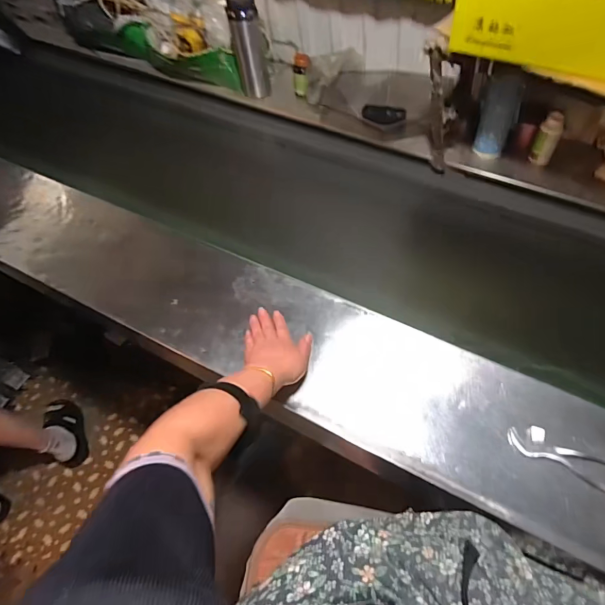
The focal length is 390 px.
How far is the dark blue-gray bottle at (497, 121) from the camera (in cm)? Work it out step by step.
Opposite edges: (509, 72), (487, 159)
Actual size ≈ 20.3 cm
Apparent size = sqrt((509 - 487)^2 + (159 - 72)^2) = 90 px
Depth = focal length * actual size / apparent size = 390 * 20.3 / 90 = 88.0 cm
